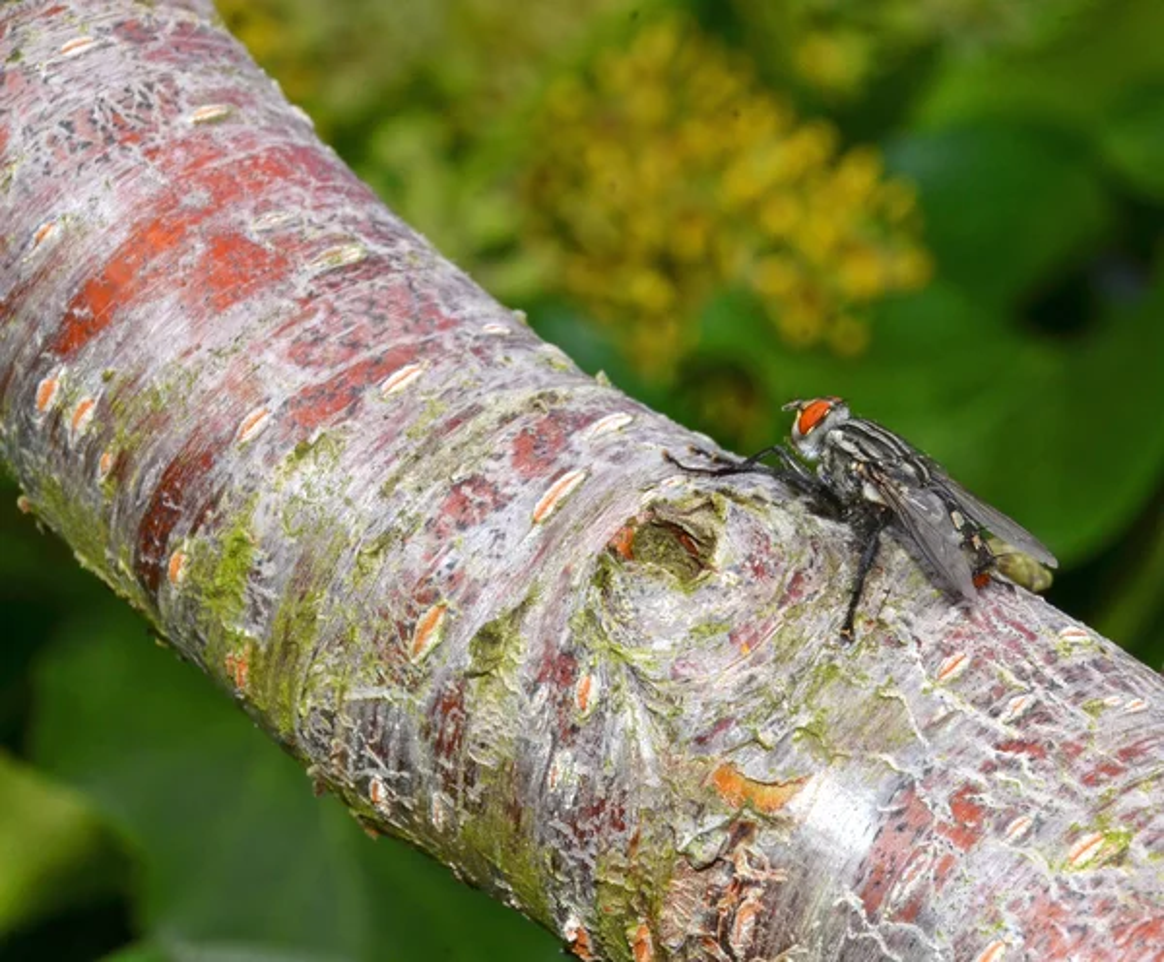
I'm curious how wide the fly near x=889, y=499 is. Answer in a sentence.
Width-wise, the fly near x=889, y=499 comes in at 8 mm.
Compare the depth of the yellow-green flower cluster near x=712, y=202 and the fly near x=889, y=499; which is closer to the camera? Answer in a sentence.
Between the fly near x=889, y=499 and the yellow-green flower cluster near x=712, y=202, the nearer to the camera turns out to be the fly.
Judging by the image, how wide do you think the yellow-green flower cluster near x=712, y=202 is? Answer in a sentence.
The real width of the yellow-green flower cluster near x=712, y=202 is roughly 31 mm.
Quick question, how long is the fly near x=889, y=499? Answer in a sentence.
At full length, the fly near x=889, y=499 measures close to 15 mm.
